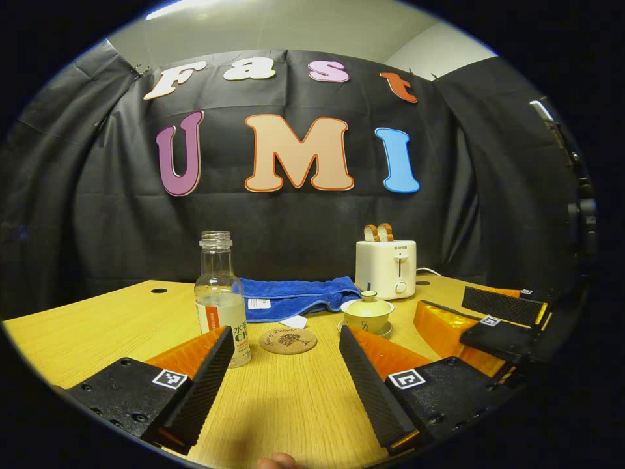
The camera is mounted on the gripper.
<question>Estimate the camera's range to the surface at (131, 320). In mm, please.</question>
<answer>274</answer>
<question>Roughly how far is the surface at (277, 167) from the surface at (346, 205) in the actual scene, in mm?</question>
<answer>271</answer>
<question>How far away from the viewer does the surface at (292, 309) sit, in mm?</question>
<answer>414</answer>
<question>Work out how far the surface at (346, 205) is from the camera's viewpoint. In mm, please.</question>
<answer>697</answer>
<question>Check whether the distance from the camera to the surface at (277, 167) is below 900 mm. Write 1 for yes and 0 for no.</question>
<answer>1</answer>
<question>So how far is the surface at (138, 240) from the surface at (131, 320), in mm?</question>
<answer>446</answer>
